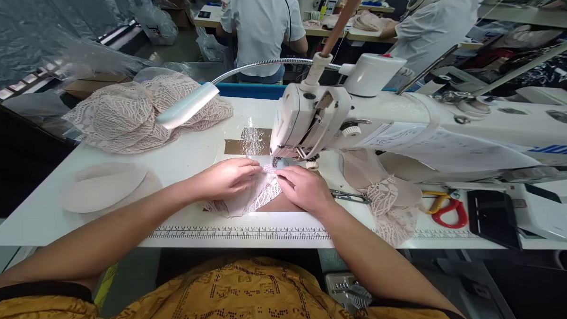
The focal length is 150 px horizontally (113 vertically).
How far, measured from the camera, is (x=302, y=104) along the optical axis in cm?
15.5

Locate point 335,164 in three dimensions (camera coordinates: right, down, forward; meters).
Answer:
(0.125, 0.016, 0.387)

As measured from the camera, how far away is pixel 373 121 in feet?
0.566

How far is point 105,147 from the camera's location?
25.3cm

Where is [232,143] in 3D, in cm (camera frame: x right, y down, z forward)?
(-13.2, -5.4, 36.1)

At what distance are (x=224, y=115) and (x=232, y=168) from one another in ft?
0.810

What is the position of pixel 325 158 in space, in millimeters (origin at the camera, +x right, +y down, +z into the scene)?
(103, -2, 394)

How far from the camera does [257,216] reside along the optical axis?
0.877ft

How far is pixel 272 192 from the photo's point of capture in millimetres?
303

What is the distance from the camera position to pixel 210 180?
0.206 meters

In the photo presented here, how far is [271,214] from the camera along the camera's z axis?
0.277 metres

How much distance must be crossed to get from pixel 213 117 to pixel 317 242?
42.5 cm

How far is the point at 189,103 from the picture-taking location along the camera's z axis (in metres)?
0.123

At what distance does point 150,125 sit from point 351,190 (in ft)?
1.553

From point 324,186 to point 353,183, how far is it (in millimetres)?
114

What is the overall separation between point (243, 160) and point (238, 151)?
3.63 inches

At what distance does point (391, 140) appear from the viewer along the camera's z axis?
20.1 centimetres
